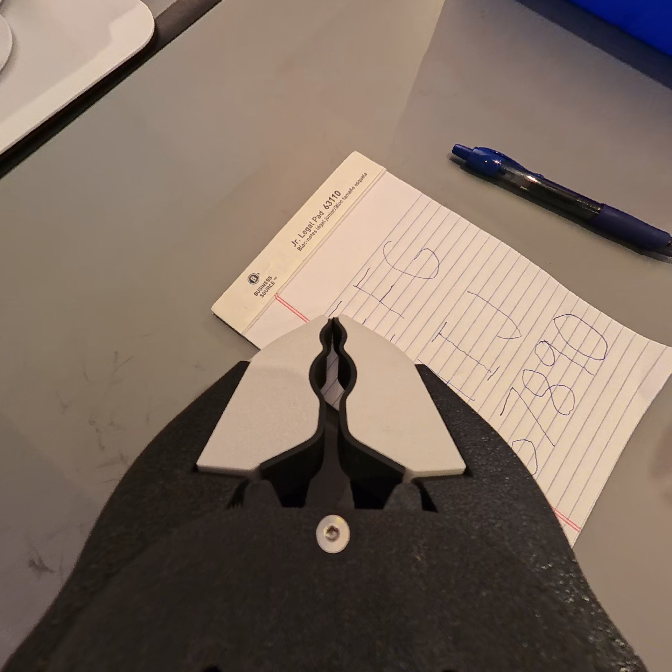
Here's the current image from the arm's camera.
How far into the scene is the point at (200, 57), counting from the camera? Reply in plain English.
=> Roughly 7.4in.
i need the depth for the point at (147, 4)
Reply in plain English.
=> Roughly 7.7in from the viewpoint.
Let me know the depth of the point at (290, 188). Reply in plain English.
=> The point at (290, 188) sits about 6.6in away.
